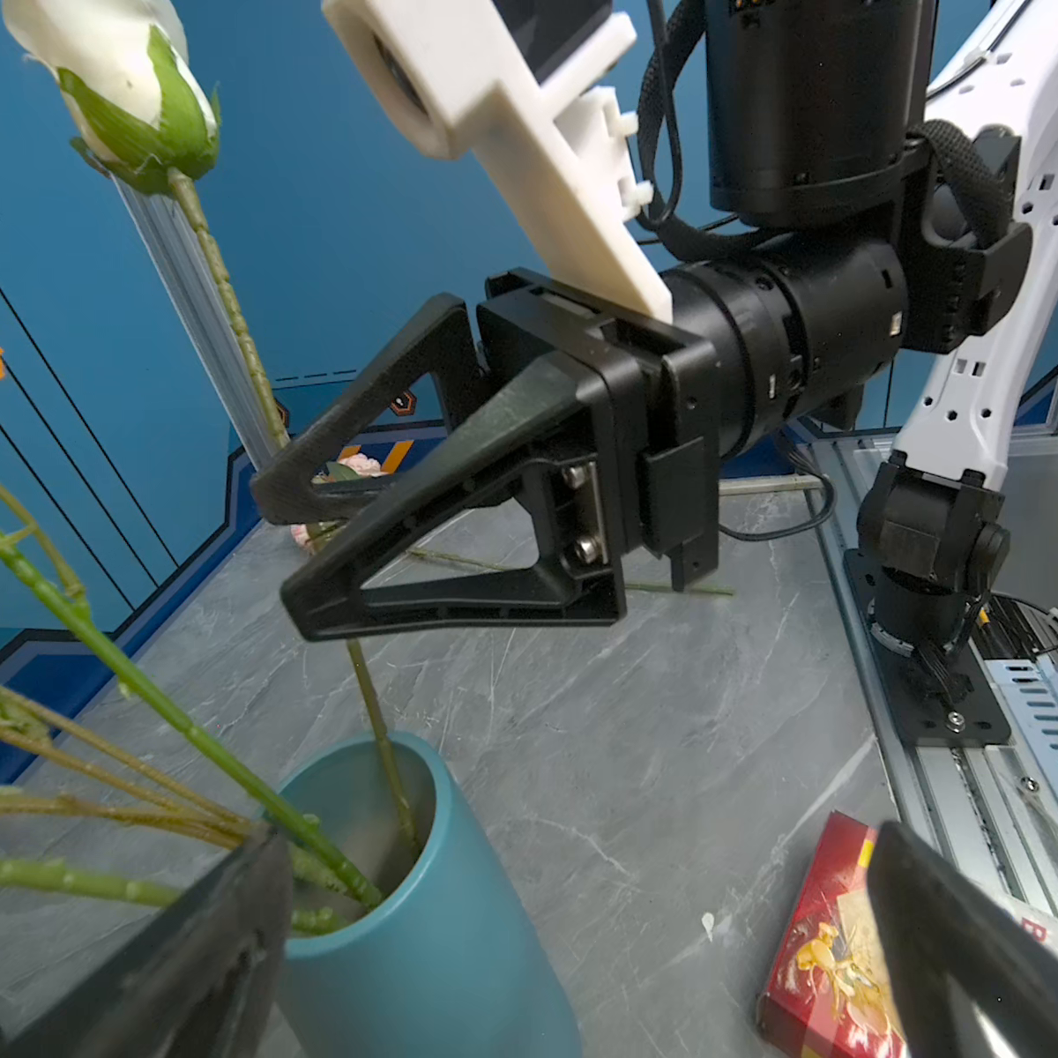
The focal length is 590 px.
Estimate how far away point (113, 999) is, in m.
0.06
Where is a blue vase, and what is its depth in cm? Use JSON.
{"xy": [429, 979], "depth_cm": 18.3}
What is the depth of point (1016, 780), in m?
0.39
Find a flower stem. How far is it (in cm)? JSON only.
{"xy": [182, 185], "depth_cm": 21.1}
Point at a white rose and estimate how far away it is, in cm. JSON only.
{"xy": [112, 46], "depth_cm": 18.3}
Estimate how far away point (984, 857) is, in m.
0.35
